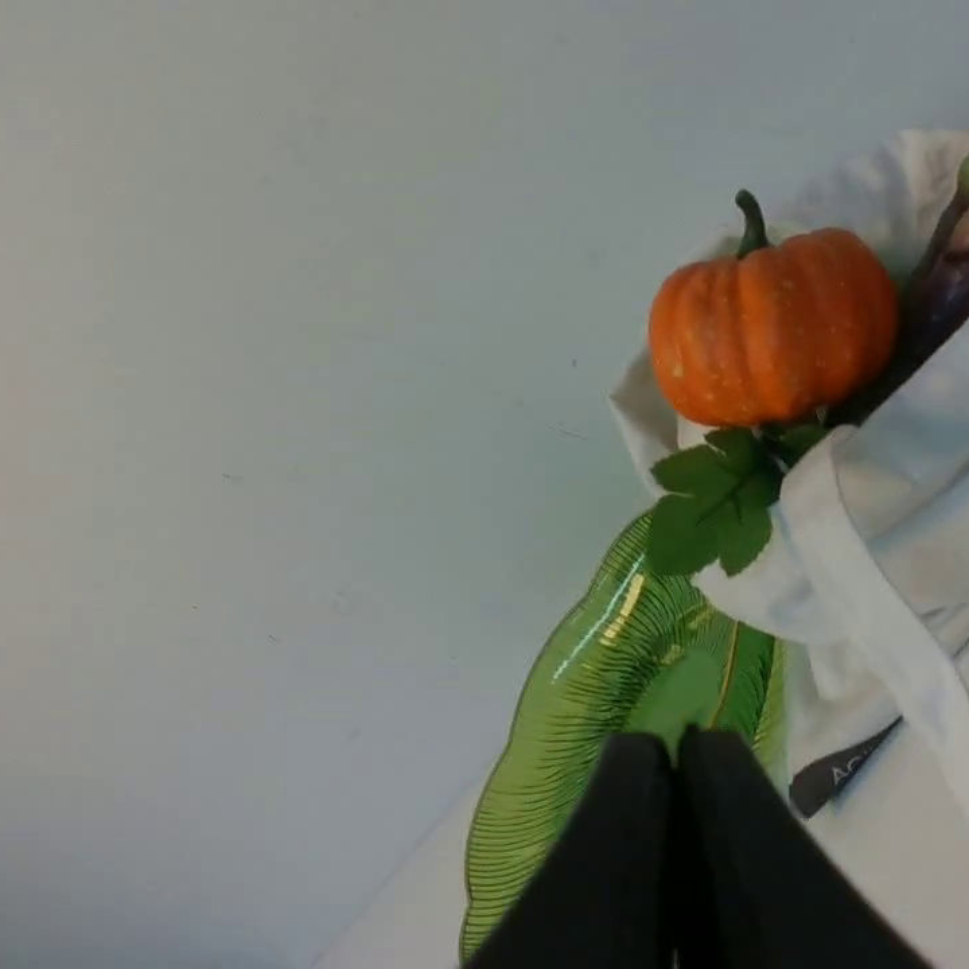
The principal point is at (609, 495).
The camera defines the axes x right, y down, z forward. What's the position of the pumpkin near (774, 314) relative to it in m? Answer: (0.058, -0.064, 0.424)
